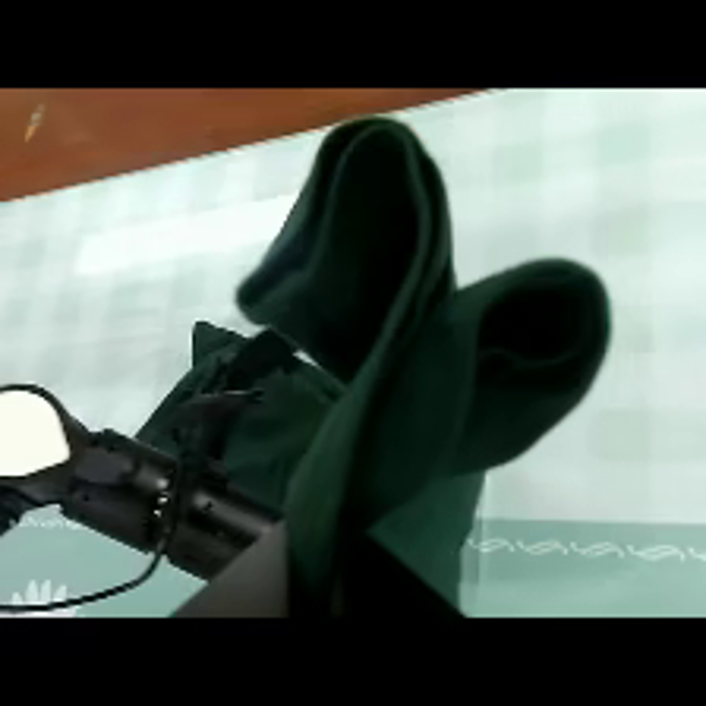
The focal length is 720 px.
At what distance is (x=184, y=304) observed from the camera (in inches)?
27.34

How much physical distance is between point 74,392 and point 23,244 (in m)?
0.227

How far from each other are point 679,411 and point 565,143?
0.231m

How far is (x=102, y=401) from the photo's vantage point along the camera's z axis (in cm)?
70.3

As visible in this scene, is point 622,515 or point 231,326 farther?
point 231,326

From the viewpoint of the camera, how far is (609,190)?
0.534m

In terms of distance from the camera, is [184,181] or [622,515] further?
[184,181]

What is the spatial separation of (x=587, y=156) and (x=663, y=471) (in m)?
0.248

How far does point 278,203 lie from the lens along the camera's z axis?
681 millimetres

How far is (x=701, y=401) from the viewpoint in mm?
461

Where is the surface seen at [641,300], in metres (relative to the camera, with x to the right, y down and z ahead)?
(0.230, -0.063, 0.497)

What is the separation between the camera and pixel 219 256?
692 mm

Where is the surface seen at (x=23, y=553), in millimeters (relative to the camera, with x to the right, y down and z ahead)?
(-270, 153, 690)

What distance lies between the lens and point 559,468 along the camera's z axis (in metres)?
0.487

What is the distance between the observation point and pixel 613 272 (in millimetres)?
512

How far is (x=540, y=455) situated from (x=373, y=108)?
1.194ft

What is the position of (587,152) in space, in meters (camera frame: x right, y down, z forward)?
(0.214, -0.183, 0.551)

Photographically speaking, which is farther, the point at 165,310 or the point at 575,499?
the point at 165,310

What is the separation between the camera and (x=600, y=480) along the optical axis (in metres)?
0.473

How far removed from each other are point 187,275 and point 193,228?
5.3 centimetres

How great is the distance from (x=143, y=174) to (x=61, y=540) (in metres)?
0.393
